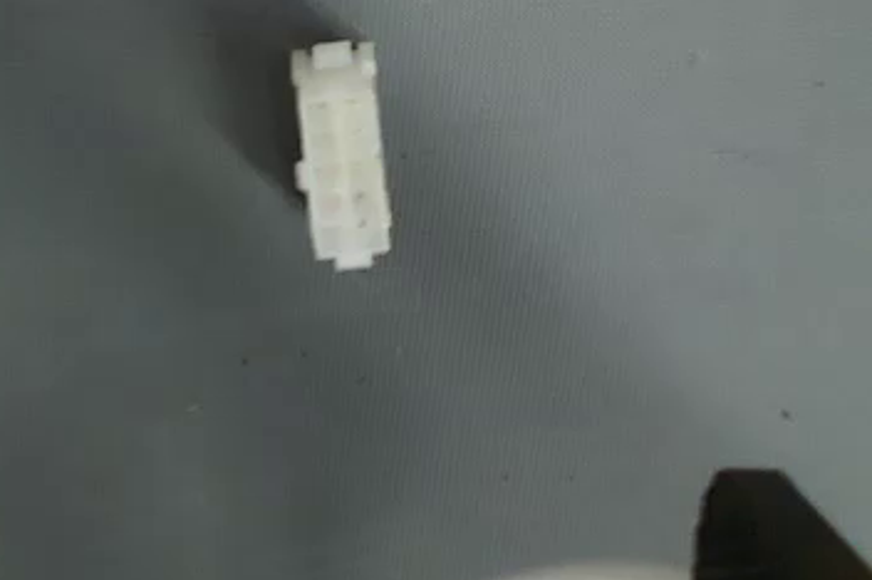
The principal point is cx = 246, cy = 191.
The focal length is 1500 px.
Operator: position of the white terminal wrt camera, x right, y up, z backward, units mm?
Robot: (12, 3, -198)
